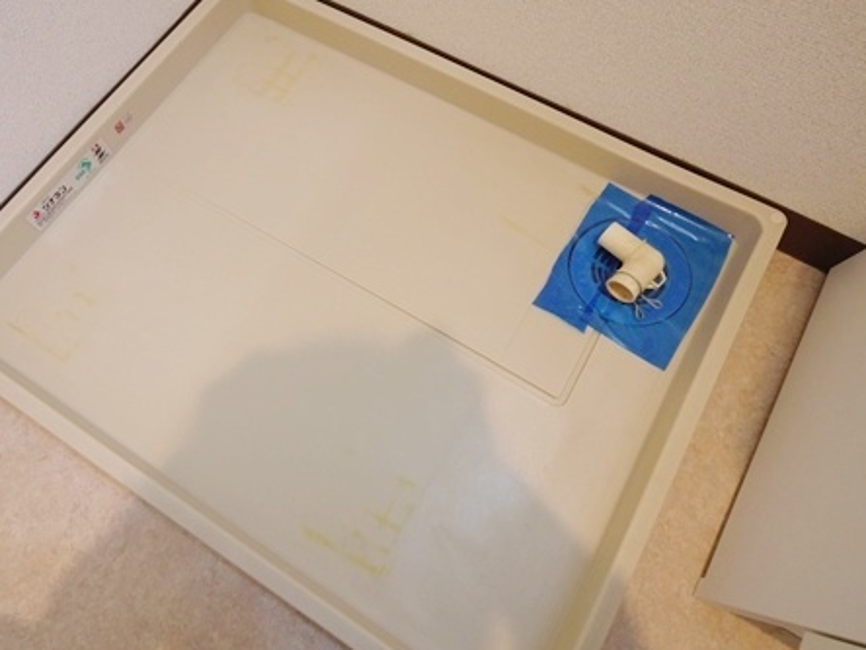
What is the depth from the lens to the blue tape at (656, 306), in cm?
59.7
